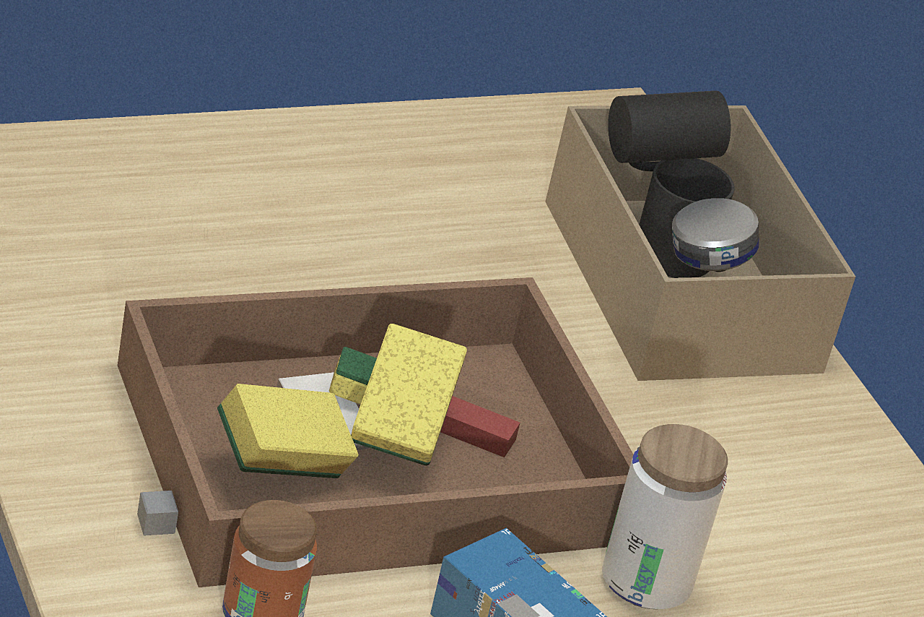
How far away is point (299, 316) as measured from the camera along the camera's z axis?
8.160 feet

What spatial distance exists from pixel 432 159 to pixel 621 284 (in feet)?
1.039

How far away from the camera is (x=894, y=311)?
14.626ft

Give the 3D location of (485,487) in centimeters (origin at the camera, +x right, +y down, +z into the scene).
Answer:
(2.1, 16.1, 241.5)

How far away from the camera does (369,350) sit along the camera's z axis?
2.542 meters

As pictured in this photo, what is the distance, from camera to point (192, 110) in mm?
4563

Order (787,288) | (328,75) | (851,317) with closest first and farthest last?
(787,288)
(851,317)
(328,75)

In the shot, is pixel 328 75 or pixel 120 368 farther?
pixel 328 75

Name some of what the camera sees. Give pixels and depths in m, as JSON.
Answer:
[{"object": "sponge", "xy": [408, 394], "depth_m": 2.378}]

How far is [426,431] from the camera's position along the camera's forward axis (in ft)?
7.751

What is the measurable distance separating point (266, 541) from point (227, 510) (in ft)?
0.586

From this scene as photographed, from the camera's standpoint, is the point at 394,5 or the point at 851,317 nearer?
the point at 851,317

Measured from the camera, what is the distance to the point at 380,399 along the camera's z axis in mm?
2372

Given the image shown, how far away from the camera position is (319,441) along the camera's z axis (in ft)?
7.676

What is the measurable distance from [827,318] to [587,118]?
33.9 cm

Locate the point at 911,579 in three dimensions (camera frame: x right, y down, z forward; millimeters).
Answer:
(407, 245, 2423)

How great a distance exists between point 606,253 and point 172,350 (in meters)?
0.464

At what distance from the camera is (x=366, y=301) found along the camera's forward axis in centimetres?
250.3
